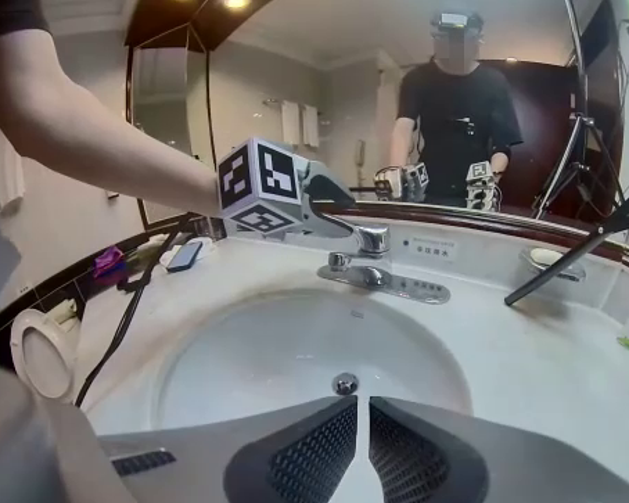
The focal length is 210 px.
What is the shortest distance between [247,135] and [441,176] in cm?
133.2

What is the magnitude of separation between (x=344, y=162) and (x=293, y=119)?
61.2 cm

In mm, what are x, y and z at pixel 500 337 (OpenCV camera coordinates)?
(235, 104, 183)

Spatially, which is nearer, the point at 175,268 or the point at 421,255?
the point at 421,255

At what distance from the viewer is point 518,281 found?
0.26 m

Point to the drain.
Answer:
(344, 384)

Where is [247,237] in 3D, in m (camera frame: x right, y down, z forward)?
(-0.259, -0.056, 0.827)

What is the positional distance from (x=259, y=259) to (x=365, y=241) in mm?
353

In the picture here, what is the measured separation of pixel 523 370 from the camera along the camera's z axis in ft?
0.43

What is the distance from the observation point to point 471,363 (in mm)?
164

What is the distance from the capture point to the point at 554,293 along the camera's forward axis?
210mm

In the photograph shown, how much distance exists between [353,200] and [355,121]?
1858 mm

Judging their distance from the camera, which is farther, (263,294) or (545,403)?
(263,294)

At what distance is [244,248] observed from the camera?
722 millimetres

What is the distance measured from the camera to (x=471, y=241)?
30.8cm

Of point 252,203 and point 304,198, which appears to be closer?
point 252,203

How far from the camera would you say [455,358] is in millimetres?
179

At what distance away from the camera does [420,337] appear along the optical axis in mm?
237
